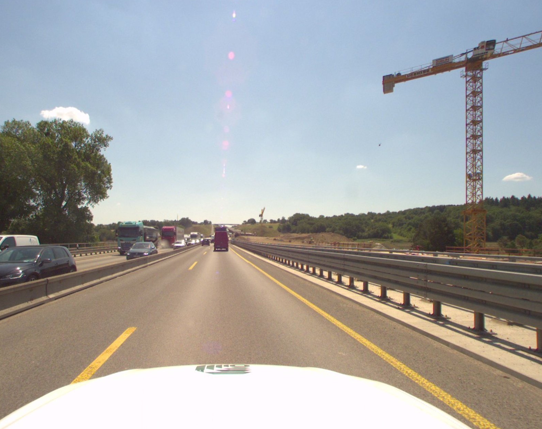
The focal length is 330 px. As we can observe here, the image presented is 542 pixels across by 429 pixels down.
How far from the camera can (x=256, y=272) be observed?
1563 cm

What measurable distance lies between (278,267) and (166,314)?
11.9m

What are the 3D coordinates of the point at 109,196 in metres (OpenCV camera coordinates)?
(-27.69, -3.03, 53.17)

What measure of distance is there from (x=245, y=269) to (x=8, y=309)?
471 inches

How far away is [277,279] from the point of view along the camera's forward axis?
499 inches

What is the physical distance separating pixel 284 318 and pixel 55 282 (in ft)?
20.3

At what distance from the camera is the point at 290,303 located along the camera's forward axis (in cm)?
806

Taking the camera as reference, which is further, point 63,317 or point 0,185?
point 0,185

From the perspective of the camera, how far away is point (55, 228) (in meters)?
44.9

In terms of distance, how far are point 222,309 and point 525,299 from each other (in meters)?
4.98

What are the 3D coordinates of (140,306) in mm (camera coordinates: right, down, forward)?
(-3055, 2110, 7214)

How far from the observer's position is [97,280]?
10883mm

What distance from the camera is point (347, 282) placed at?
11462mm

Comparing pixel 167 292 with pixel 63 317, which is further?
pixel 167 292

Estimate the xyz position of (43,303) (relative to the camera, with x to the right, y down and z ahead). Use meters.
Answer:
(-5.59, 2.14, 7.22)

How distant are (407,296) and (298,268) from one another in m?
9.35

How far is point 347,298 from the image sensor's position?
8759 millimetres

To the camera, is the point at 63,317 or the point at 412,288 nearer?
the point at 63,317

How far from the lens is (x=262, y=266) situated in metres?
18.9

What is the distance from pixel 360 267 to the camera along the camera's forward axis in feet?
30.7

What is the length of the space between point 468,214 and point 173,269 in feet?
201

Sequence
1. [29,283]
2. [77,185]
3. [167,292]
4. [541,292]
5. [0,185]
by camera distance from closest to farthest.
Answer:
[541,292] → [29,283] → [167,292] → [77,185] → [0,185]

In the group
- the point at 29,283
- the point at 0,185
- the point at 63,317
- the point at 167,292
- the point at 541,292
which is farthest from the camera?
the point at 0,185
